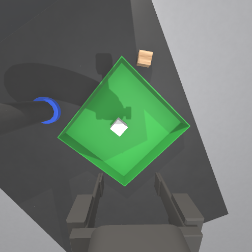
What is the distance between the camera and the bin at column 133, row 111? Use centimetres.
38.0
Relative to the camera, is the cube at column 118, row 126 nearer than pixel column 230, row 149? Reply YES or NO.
YES
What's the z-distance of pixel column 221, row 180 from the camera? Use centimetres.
164.0
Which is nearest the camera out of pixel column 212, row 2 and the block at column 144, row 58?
block at column 144, row 58
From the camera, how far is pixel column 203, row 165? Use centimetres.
45.6
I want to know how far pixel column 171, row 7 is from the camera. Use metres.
1.071
